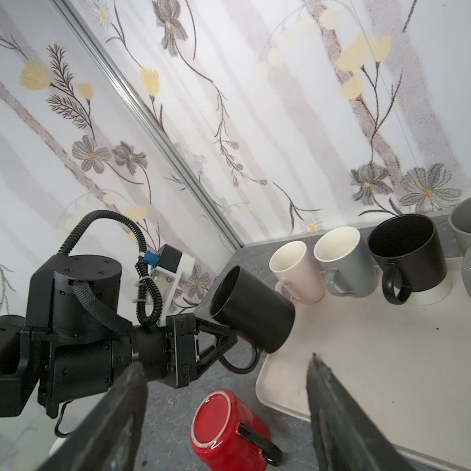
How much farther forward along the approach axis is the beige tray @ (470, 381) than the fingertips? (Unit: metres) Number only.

0.133

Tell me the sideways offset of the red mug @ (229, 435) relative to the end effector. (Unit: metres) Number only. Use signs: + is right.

+0.009

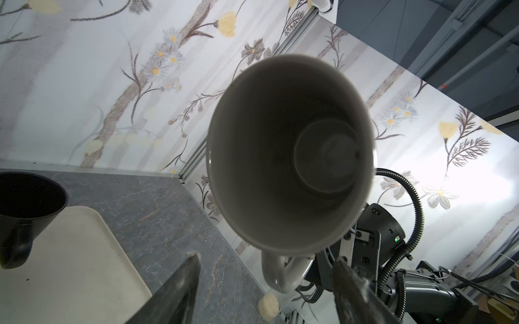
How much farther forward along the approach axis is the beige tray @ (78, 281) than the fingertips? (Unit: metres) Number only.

0.124

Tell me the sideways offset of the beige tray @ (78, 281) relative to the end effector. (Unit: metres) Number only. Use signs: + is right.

-0.315

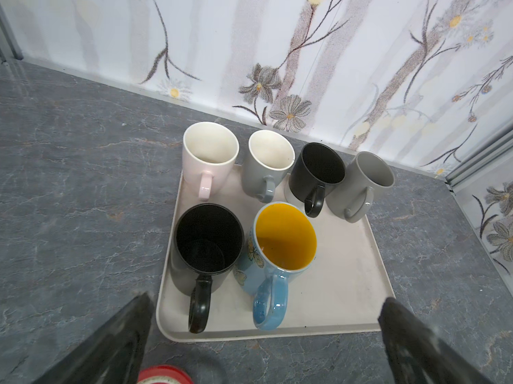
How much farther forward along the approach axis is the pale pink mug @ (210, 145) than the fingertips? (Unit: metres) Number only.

0.290

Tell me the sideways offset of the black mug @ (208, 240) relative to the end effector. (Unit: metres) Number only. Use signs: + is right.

-0.081

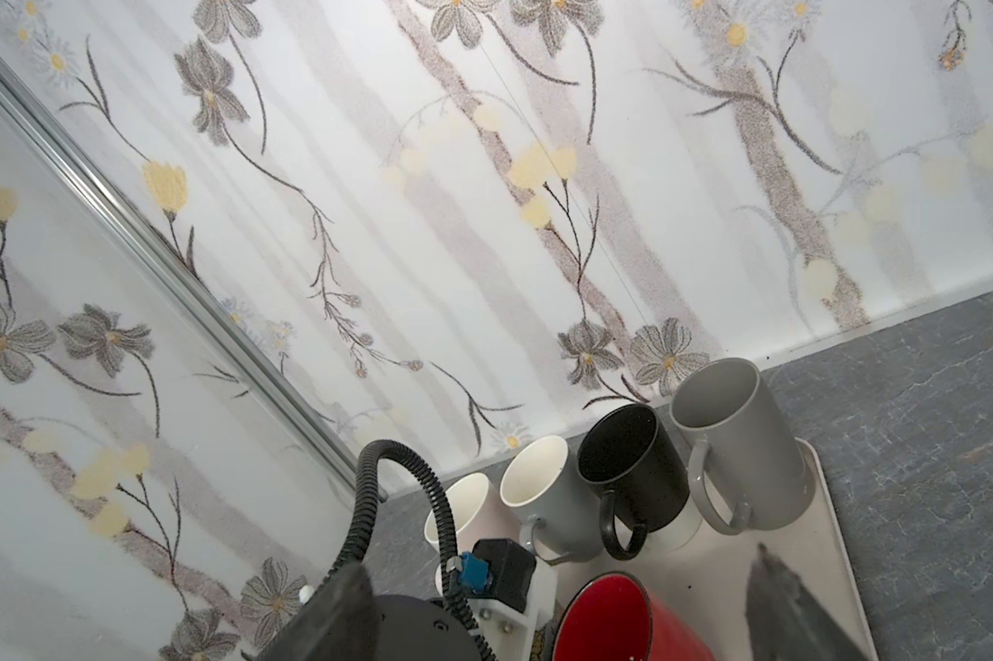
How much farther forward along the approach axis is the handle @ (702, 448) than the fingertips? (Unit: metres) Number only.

0.266

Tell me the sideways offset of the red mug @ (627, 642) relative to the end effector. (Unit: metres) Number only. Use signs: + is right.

+0.053

